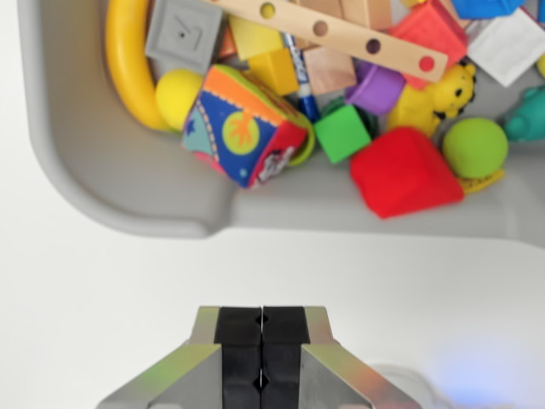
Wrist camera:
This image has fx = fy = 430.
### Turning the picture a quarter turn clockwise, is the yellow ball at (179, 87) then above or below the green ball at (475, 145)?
above

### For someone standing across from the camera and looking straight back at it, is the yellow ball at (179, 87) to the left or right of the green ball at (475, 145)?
right

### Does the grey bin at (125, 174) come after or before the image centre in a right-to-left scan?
after

